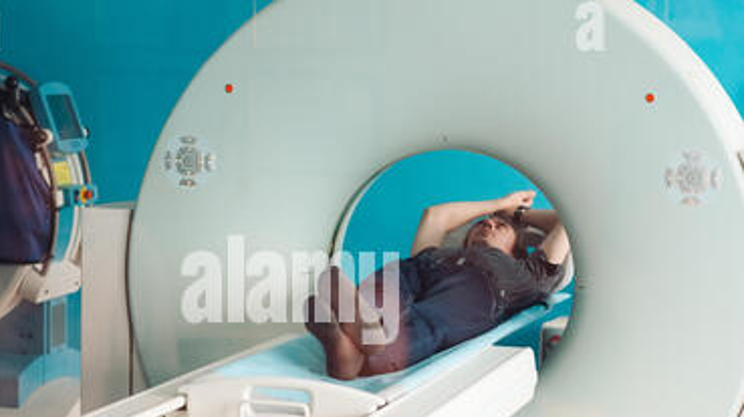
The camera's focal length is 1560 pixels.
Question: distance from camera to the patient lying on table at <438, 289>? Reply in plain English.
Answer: The depth of the patient lying on table at <438, 289> is 5.03 m.

